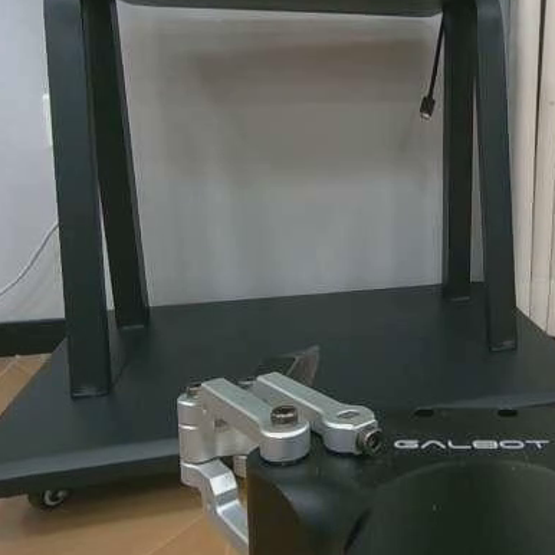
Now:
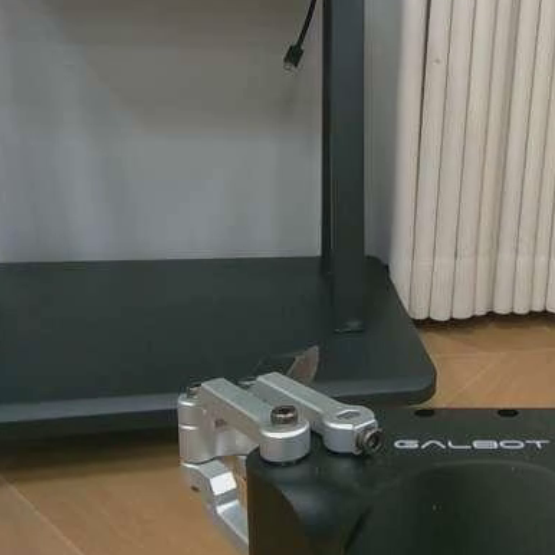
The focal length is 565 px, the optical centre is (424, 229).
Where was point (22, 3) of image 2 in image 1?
[175, 72]
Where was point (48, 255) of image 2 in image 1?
[191, 296]
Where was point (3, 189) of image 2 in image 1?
[153, 238]
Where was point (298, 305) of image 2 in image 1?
[444, 329]
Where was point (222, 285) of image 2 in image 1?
[365, 315]
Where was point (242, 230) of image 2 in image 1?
[363, 264]
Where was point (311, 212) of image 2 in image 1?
[424, 243]
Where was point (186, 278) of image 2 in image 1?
[329, 310]
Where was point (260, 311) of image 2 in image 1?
[414, 336]
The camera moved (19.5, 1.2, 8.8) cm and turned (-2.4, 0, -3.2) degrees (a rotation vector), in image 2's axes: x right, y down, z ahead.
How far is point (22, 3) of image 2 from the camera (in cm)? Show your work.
Match in image 1: (175, 72)
Lens distortion: small
Corrected for the turn = (175, 72) rotated by (2.4, 0, 3.2) degrees = (182, 32)
Parallax in x = 182 - 22 = 160 px
Pixels from centre = 182 - 424 = -242 px
Depth = (focal length * move right - pixels from centre * move ahead) / parallax = (565 * 19.5 - (-242) * 8.8) / 160 = (11017.5 - (-2129.6)) / 160 = 13147.1 / 160 = 82.2 cm
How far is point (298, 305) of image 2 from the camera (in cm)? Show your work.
Match in image 1: (444, 329)
Lens distortion: small
Corrected for the turn = (444, 329) rotated by (2.4, 0, 3.2) degrees = (439, 306)
Parallax in x = 439 - 298 = 141 px
Pixels from centre = 439 - 424 = 15 px
Depth = (focal length * move right - pixels from centre * move ahead) / parallax = (565 * 19.5 - 15 * 8.8) / 141 = (11017.5 - 132) / 141 = 10885.5 / 141 = 77.2 cm
